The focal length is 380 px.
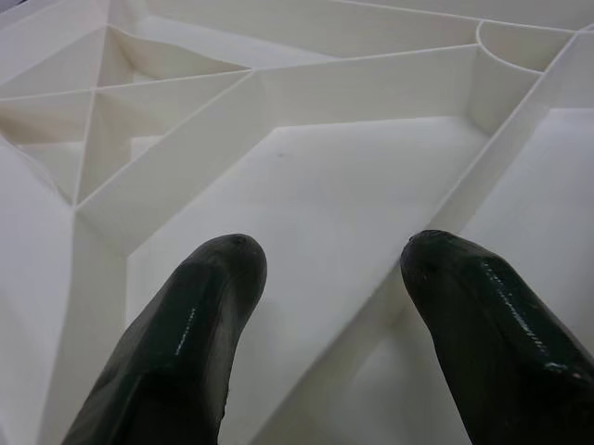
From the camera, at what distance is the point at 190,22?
0.878 ft

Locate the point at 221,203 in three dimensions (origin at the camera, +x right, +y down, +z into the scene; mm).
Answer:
(-37, -8, 175)

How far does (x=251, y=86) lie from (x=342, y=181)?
0.06 meters

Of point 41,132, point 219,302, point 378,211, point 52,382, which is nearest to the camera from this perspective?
point 219,302

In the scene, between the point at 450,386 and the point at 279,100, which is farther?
the point at 279,100

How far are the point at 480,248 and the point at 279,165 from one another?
118 mm

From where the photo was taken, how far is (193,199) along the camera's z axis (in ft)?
0.59

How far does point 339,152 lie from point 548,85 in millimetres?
84

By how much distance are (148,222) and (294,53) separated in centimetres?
12.6

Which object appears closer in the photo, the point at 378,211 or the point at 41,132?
the point at 378,211

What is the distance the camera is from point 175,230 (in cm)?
17.1

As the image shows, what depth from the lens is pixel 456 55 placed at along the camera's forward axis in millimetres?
146

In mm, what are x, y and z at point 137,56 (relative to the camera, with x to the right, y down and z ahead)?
(-112, -114, 259)

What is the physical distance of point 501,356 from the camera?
6.0 cm

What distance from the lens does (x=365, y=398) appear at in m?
0.10

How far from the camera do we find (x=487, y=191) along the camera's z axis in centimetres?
13.7

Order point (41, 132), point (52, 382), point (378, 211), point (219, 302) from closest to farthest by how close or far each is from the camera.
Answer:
point (219, 302), point (52, 382), point (378, 211), point (41, 132)

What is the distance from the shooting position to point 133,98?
0.634 ft

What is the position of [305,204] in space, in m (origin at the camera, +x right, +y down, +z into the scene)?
(0.002, -0.007, 0.160)

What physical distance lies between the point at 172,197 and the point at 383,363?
0.378 feet

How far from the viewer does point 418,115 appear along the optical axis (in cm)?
17.4

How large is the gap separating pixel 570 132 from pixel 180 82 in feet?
0.56
